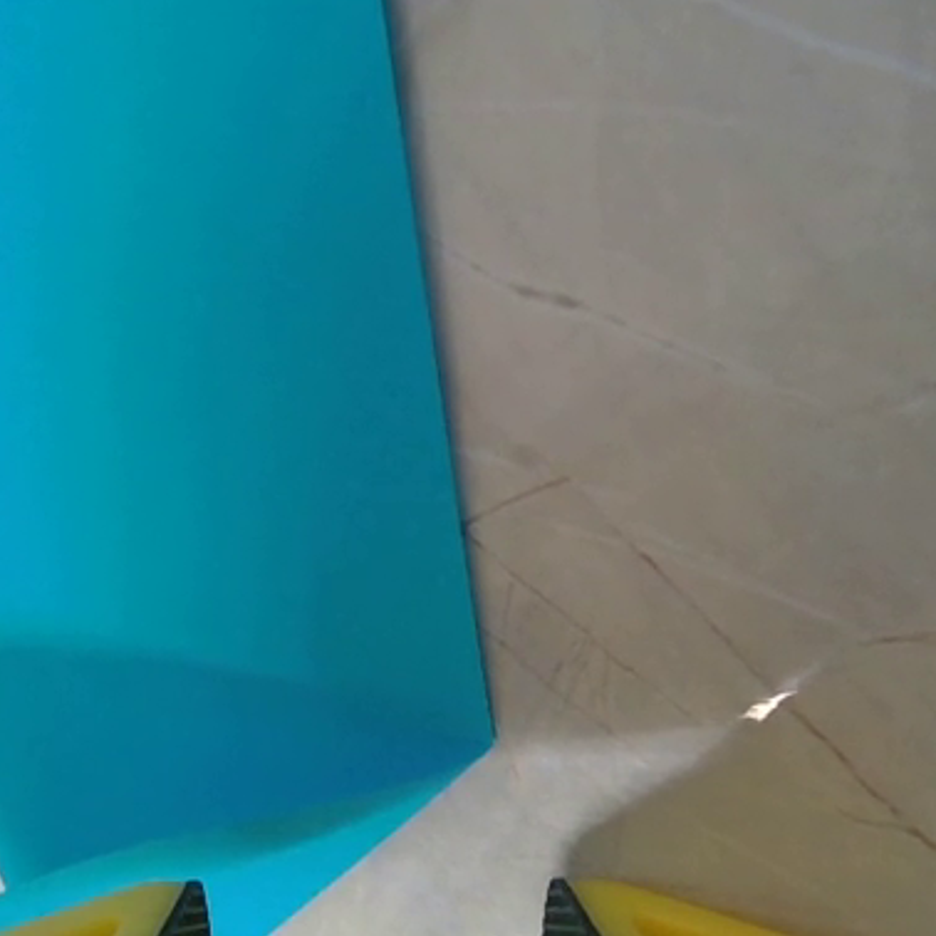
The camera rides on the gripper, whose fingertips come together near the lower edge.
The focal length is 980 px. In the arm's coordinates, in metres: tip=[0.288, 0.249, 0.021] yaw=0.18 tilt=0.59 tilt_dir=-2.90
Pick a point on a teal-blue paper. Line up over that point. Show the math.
Teal-blue paper: at (65, 226)
Where the gripper would land: (439, 853)
Gap right in the image: about -0.037 m
Gap up in the image: about 0.061 m
Image right, in the arm's axes = (cos(yaw), sin(yaw)) = (cos(0.18), sin(0.18)) = (0.984, 0.179)
Image up, in the arm's axes = (-sin(yaw), cos(yaw)) = (-0.179, 0.984)
Move = gap right * image right + gap up * image up = -0.037 * (0.984, 0.179) + 0.061 * (-0.179, 0.984) = (-0.047, 0.053) m
Goal = tip + move = (0.288, 0.249) + (-0.047, 0.053) = (0.241, 0.302) m
Length of the move = sqrt((-0.047)^2 + 0.053^2) = 0.071 m
Already lined up (within 0.02 m)? 0.071 >= 0.02, so no
